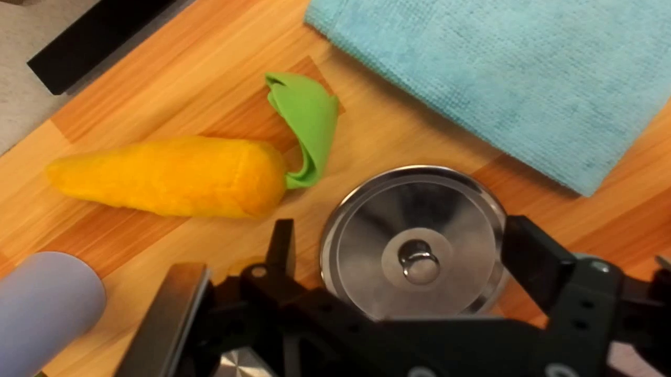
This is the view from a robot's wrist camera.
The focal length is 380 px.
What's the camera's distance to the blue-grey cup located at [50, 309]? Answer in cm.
I'd say 17.5 centimetres.

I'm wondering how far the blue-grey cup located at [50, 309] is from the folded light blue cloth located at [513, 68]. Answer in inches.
The distance is about 9.2 inches.

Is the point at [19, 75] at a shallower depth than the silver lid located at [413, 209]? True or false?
false

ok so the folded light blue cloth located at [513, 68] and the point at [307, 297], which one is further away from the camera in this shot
The folded light blue cloth located at [513, 68] is further.

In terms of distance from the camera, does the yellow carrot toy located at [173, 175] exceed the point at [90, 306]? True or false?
false

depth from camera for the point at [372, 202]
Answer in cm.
Looks like 19.1 centimetres.

